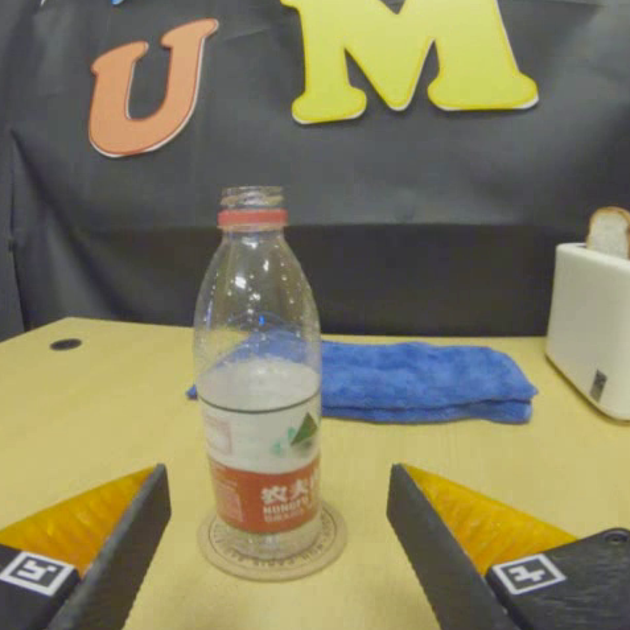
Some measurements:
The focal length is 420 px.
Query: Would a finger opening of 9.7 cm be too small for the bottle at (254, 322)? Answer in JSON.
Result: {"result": false}
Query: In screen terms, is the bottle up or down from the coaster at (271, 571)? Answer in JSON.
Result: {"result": "up"}
